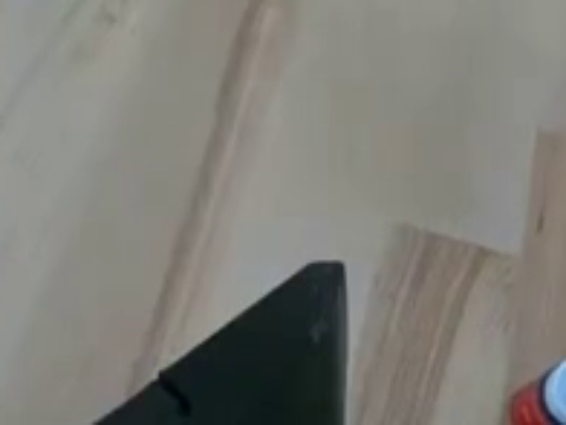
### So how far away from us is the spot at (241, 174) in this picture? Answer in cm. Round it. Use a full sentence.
The camera is separated from the spot at (241, 174) by 28 centimetres.

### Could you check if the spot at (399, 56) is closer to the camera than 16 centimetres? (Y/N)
N

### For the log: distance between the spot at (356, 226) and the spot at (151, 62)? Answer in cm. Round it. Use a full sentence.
distance from the spot at (356, 226) to the spot at (151, 62) is roughly 8 centimetres

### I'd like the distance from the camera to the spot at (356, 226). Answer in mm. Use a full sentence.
In camera coordinates, the spot at (356, 226) has a depth of 280 millimetres.

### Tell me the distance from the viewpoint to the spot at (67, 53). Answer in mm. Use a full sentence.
Along the camera's viewing axis, the spot at (67, 53) is 289 millimetres out.

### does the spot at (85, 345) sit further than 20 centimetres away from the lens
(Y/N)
Y

